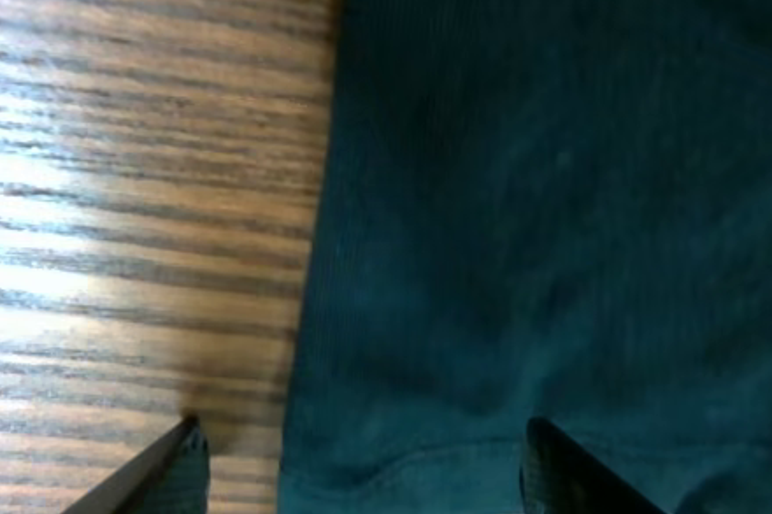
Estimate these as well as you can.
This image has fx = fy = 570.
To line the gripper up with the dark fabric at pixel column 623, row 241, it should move 3.9 cm right and 3.6 cm up.
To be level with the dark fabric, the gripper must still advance 0.6 cm.
